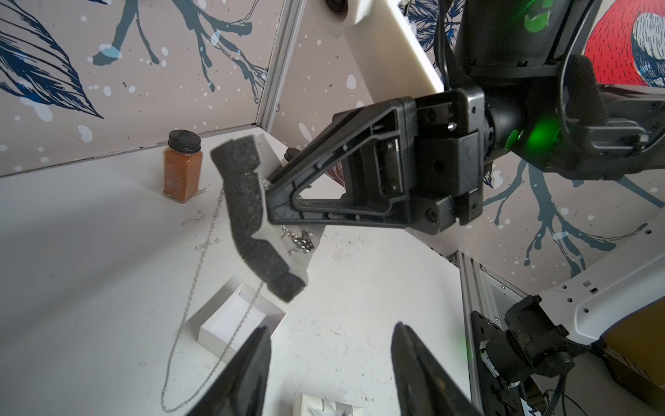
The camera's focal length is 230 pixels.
If I poke the box at (215, 332) on its right side, will it slide toward the centre of the photo? no
If a marble started at the spice jar and rolled straight toward the right edge of the photo, would it cross the photo's centre line? yes
